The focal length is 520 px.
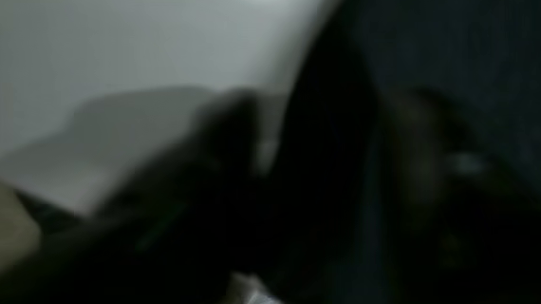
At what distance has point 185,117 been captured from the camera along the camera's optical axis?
13.6 centimetres

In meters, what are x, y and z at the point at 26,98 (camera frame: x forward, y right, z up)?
(0.130, -0.058, 0.013)

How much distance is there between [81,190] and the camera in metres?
0.14

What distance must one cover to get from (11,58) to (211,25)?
4.7 cm

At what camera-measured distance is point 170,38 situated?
131 mm

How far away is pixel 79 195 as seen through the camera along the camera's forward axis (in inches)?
5.39

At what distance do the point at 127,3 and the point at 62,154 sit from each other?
41mm

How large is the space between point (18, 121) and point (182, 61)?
0.135 feet

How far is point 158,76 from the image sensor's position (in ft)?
0.43

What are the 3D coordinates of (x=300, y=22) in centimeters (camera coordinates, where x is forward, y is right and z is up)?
(13.0, 0.8, 3.3)

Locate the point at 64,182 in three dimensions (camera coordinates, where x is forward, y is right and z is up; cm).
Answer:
(13.5, -5.1, -0.7)

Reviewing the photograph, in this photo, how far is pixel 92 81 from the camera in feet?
0.43

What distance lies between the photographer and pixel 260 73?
5.16 inches

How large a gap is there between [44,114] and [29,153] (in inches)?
0.40

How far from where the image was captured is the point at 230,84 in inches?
5.30

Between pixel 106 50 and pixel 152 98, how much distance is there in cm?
1.6

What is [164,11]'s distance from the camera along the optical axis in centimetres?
12.9
